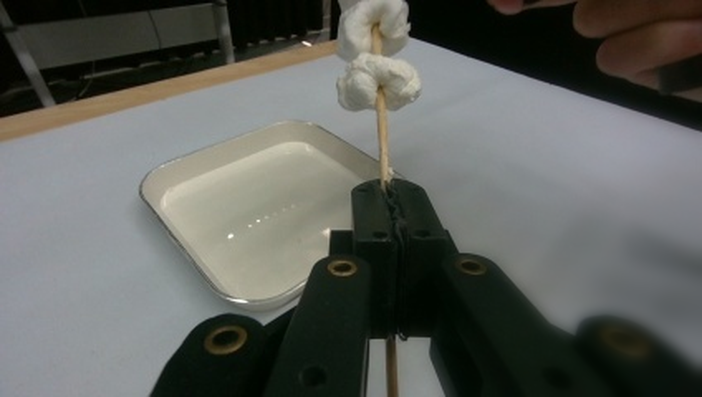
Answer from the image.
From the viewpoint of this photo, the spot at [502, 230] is 10.1 inches away.
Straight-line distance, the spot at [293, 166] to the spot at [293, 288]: 5.1 inches.
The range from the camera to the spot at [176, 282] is 8.2 inches.
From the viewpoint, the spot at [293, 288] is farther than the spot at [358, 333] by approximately 5.4 inches.
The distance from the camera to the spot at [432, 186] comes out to 11.5 inches.
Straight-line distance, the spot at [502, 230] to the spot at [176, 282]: 8.5 inches.
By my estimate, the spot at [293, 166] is 11.7 inches from the camera.
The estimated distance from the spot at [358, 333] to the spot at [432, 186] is 9.7 inches.
